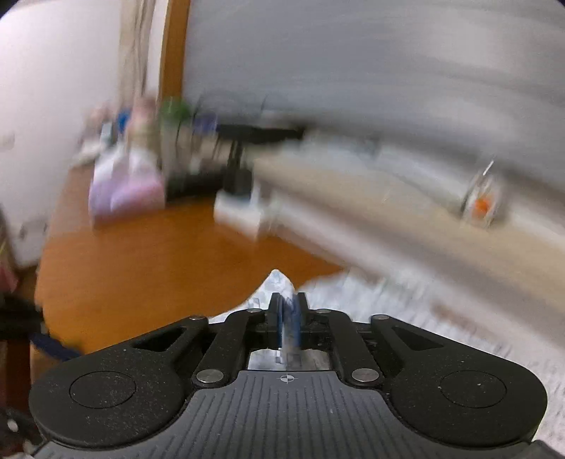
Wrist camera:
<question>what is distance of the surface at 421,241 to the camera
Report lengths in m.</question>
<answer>Approximately 0.294m.</answer>
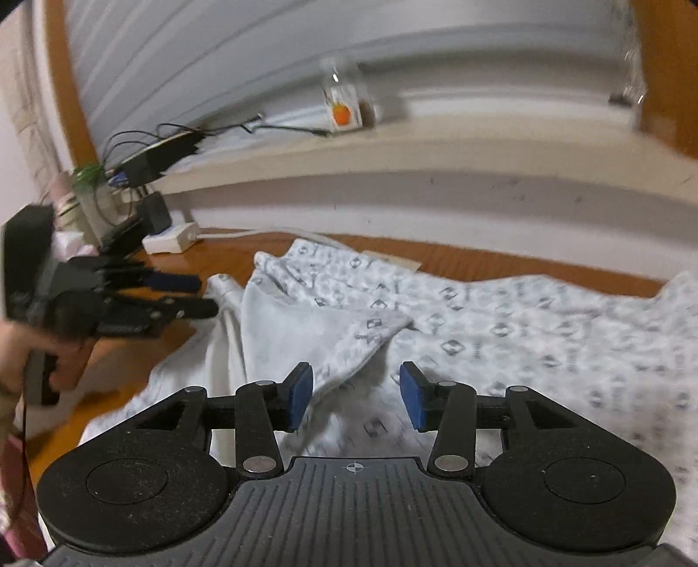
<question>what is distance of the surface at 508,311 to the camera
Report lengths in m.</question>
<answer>Approximately 0.196m.</answer>
